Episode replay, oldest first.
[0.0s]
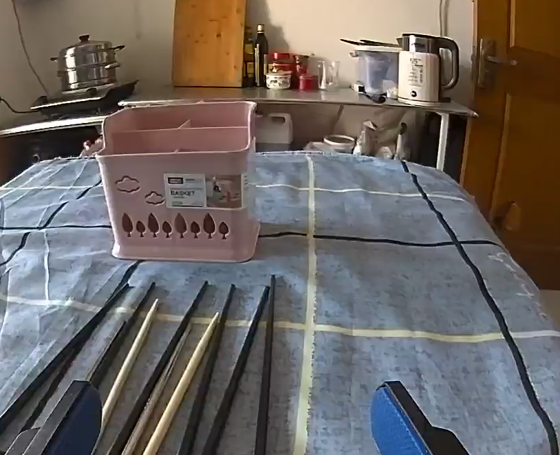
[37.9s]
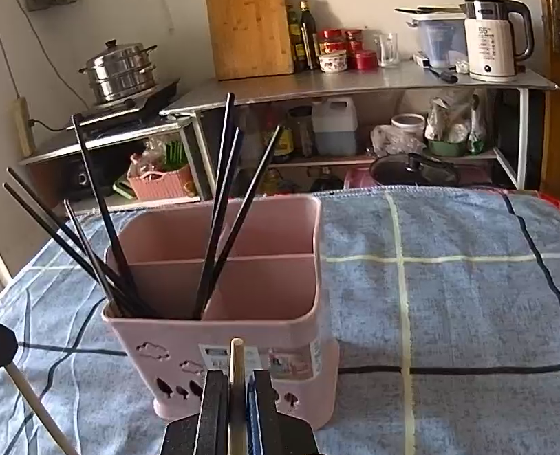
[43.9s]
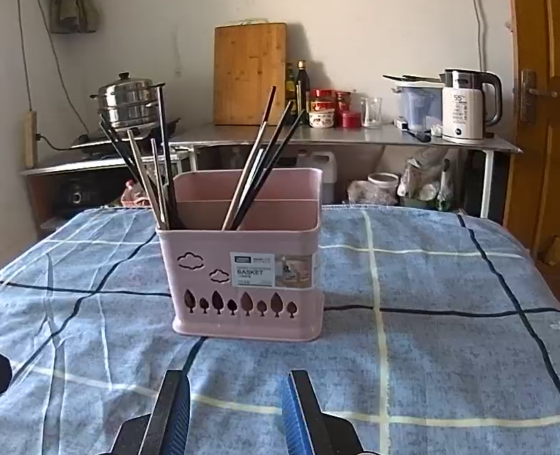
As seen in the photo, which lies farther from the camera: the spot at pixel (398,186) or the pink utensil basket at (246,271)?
The spot at pixel (398,186), it's more distant.
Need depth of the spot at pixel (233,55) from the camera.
Maybe 1.669 m.
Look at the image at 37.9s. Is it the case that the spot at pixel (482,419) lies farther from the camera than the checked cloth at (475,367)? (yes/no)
no
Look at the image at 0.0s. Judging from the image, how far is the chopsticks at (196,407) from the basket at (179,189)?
approx 0.208 m
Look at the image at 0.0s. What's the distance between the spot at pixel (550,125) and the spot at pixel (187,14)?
I get 1.505 m.
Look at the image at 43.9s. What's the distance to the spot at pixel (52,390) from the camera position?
Its depth is about 0.312 m.
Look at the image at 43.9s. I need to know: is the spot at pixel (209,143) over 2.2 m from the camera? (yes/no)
no
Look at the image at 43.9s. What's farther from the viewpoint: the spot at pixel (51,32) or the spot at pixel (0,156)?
the spot at pixel (51,32)
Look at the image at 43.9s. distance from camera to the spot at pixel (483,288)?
I'd estimate 0.451 m.
